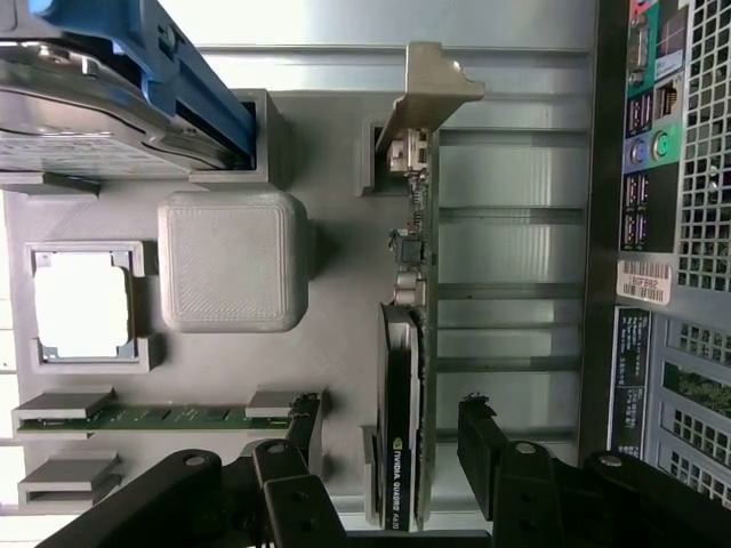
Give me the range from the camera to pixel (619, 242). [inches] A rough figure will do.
9 inches.
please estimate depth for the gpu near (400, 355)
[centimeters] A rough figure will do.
16 centimeters.
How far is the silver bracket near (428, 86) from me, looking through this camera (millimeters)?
107 millimeters.
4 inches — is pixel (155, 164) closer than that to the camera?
No.
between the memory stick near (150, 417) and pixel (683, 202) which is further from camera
The memory stick near (150, 417).
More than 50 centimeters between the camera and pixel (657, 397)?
No.
